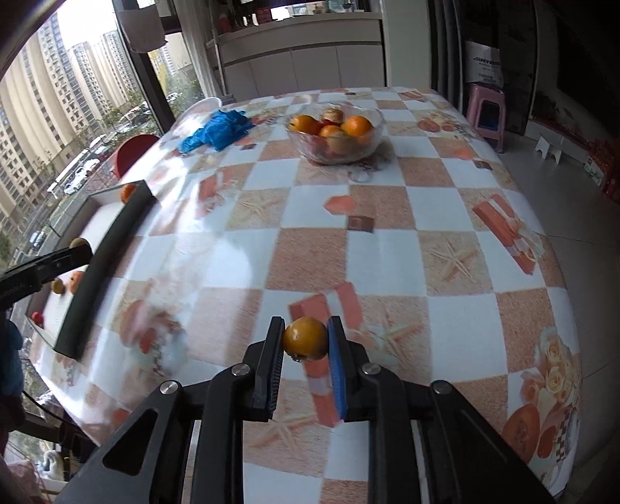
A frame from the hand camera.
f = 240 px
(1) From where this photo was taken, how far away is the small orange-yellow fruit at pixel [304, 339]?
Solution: 10.6 centimetres.
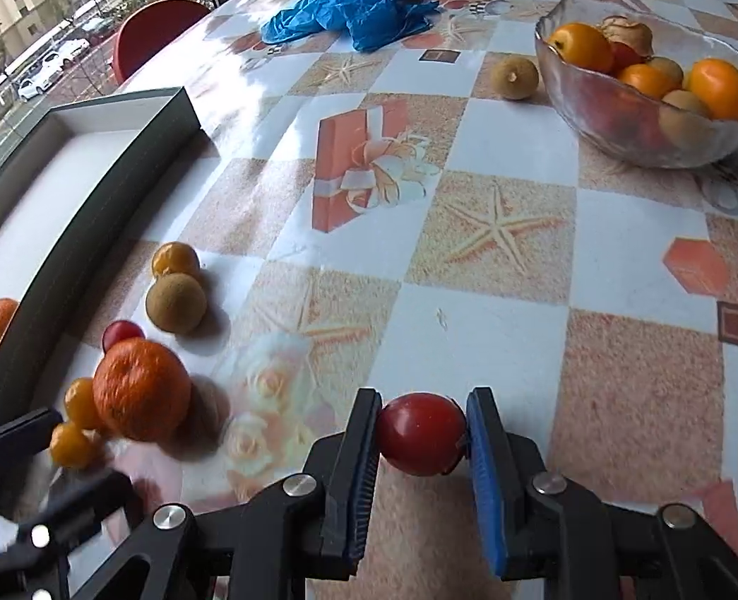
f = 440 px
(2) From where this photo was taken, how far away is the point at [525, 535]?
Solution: 6.4 centimetres.
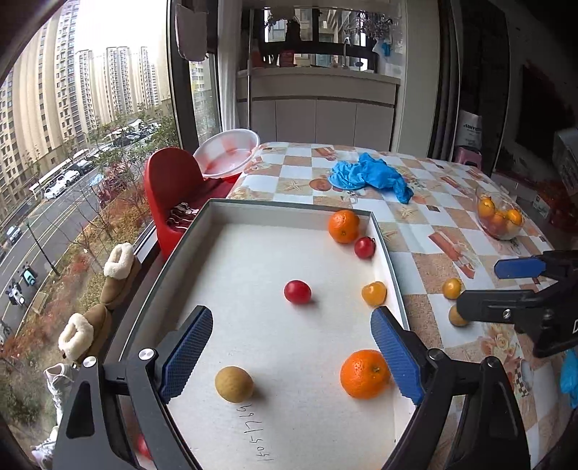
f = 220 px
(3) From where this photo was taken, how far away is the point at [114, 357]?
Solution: 51.0 centimetres.
